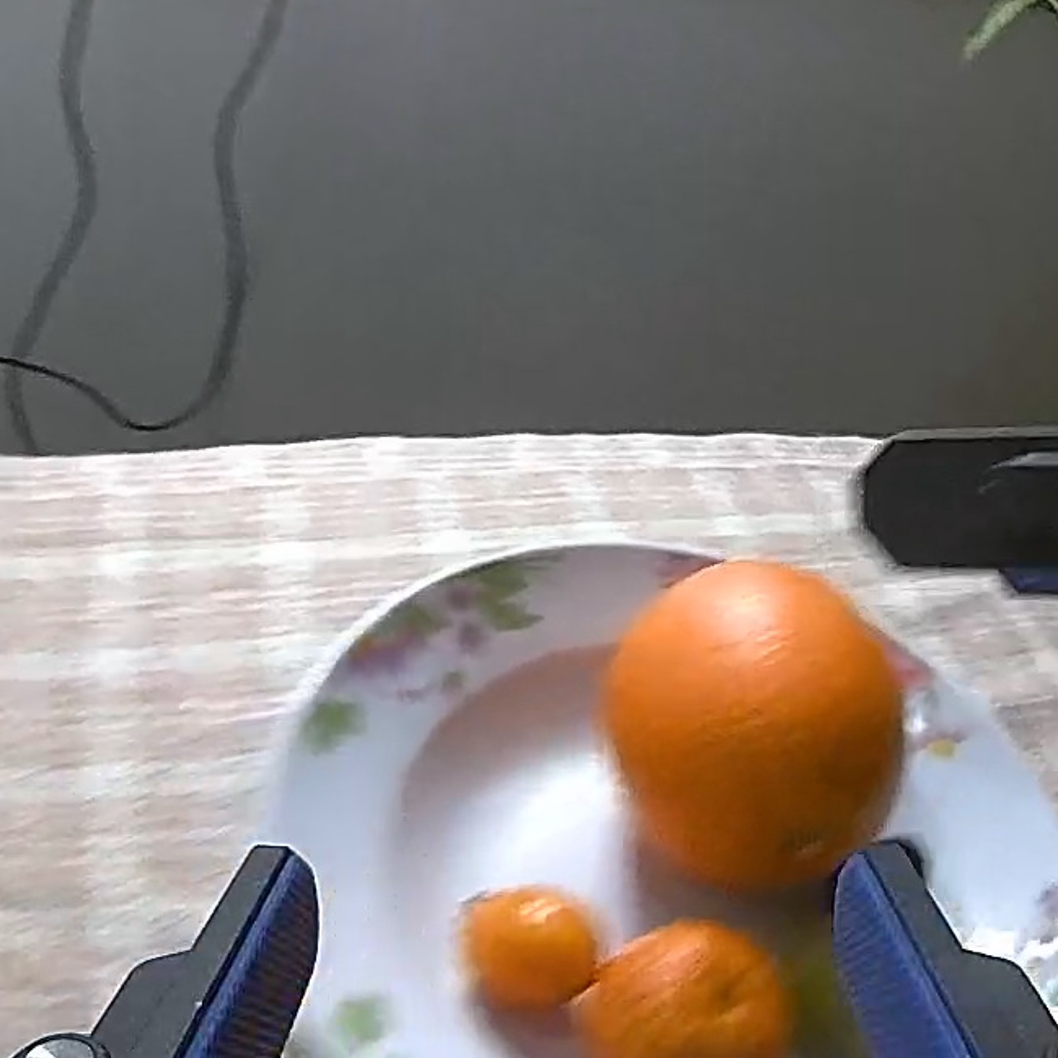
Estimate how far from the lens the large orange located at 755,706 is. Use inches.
Approx. 7.2 inches.

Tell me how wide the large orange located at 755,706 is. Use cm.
Approx. 5.9 centimeters.

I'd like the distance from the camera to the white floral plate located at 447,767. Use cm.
Approx. 21.9 centimeters.

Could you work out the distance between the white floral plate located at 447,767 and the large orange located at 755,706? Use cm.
Approx. 7.3 centimeters.

